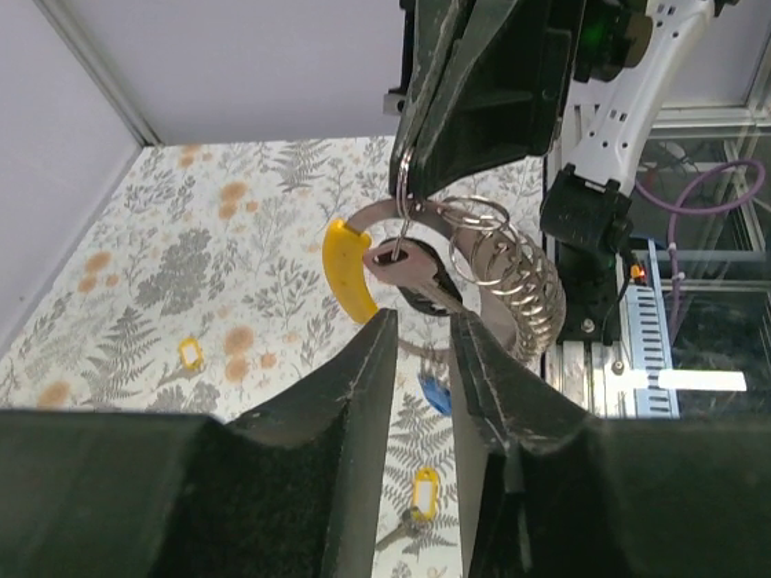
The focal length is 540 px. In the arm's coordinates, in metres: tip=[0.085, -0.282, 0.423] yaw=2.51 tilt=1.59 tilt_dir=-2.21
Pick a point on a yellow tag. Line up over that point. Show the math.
Yellow tag: at (424, 498)
Spot straight below the gripper: below the picture
Gap right in the picture ≈ -0.060 m
Gap up in the picture ≈ 0.073 m
Picture right, in the arm's axes = (cos(yaw), sin(yaw)) = (cos(2.51), sin(2.51)) = (-0.807, 0.590)
Picture up, in the arm's axes = (-sin(yaw), cos(yaw)) = (-0.590, -0.807)
Move = gap right · picture right + gap up · picture up = -0.060 · (-0.807, 0.590) + 0.073 · (-0.590, -0.807) = (0.005, -0.094) m
Target = tip + move = (0.085, -0.282) + (0.005, -0.094) = (0.090, -0.376) m
Length of the move = √(0.005² + (-0.094)²) = 0.094 m
Lined up to begin with (within 0.02 m)? 0.094 ≥ 0.02, so no
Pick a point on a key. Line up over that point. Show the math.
Key: at (409, 526)
Spot straight below the gripper: below the picture
Gap right in the picture ≈ -0.074 m
Gap up in the picture ≈ 0.049 m
Picture right, in the arm's axes = (cos(yaw), sin(yaw)) = (cos(2.51), sin(2.51)) = (-0.807, 0.590)
Picture up, in the arm's axes = (-sin(yaw), cos(yaw)) = (-0.590, -0.807)
Move = gap right · picture right + gap up · picture up = -0.074 · (-0.807, 0.590) + 0.049 · (-0.590, -0.807) = (0.031, -0.083) m
Target = tip + move = (0.085, -0.282) + (0.031, -0.083) = (0.116, -0.365) m
Length of the move = √(0.031² + (-0.083)²) = 0.089 m
Lined up to begin with (within 0.02 m)? 0.089 ≥ 0.02, so no
